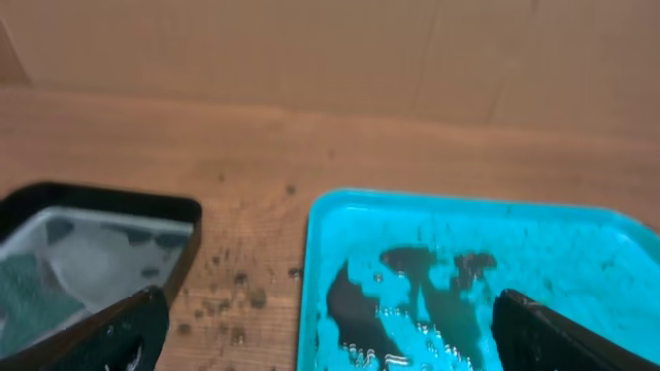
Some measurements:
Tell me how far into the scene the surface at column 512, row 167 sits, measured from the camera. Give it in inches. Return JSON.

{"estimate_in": 20.0}

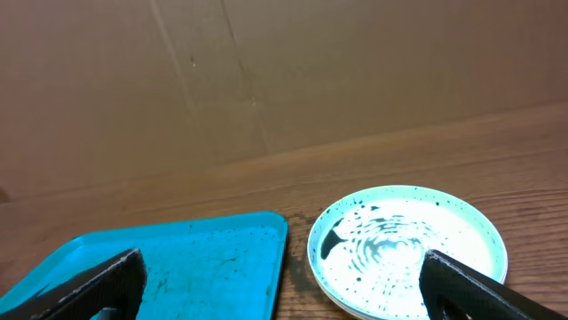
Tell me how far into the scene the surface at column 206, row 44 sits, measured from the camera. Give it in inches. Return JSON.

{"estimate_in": 22.4}

